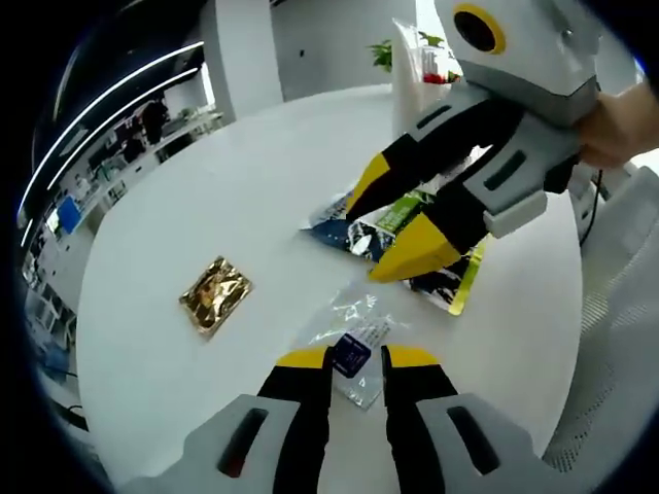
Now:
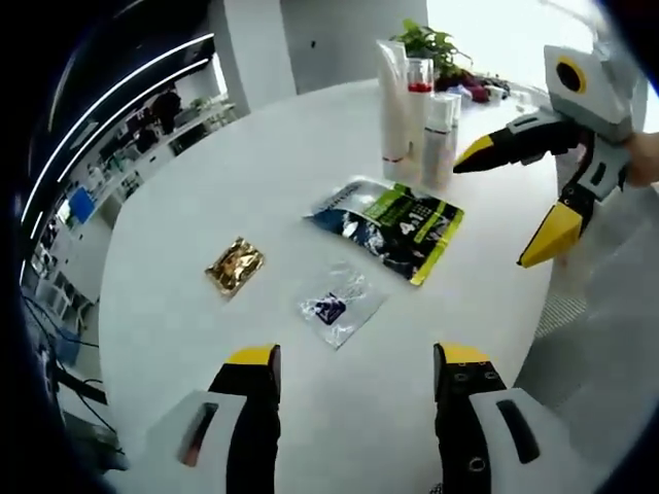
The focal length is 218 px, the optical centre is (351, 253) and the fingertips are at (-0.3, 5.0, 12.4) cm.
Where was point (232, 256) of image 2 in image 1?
[210, 281]
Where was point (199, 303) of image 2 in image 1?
[172, 343]
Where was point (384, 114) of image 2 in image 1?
[398, 108]
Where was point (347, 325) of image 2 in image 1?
[375, 378]
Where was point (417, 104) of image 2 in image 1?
[432, 97]
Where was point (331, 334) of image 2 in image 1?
[354, 390]
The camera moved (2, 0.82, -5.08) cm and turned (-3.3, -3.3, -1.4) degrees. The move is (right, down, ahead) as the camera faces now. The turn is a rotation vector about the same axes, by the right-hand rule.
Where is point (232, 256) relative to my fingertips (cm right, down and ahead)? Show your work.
Match in image 1: (210, 281)
Lens distortion: too large to triangulate
Estimated depth ≈ 22.9 cm
Right of the camera ≈ -14.0 cm
Down from the camera ≈ 0.3 cm
From the fingertips = (right, down, depth) − fingertips = (-14.0, 0.3, 22.9) − (-0.3, 5.0, 12.4) = (-13.7, -4.7, 10.5) cm
Would closing now pinch that exact spot? no
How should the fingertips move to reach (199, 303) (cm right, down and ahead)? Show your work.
Match in image 1: (172, 343)
Lens distortion: too large to triangulate
Estimated depth ≈ 19.4 cm
Right of the camera ≈ -16.8 cm
Down from the camera ≈ 5.5 cm
From the fingertips = (right, down, depth) − fingertips = (-16.8, 5.5, 19.4) − (-0.3, 5.0, 12.4) = (-16.5, 0.5, 7.0) cm
Would closing now pinch that exact spot? no
